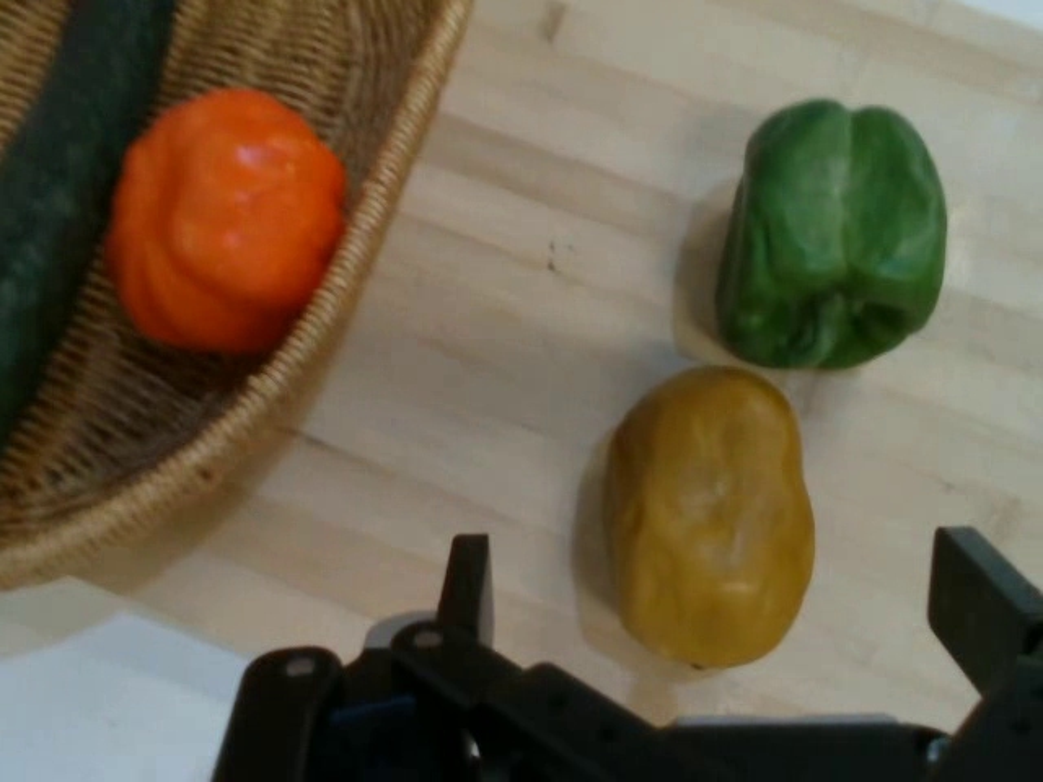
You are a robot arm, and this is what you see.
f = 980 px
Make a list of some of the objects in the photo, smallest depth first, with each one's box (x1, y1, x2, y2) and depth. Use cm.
- yellow potato: [605, 368, 815, 668], 27.8 cm
- orange bell pepper: [106, 88, 347, 354], 28.3 cm
- green cucumber: [0, 0, 176, 450], 30.0 cm
- green bell pepper: [715, 99, 947, 368], 30.3 cm
- wicker basket: [0, 0, 471, 588], 32.9 cm

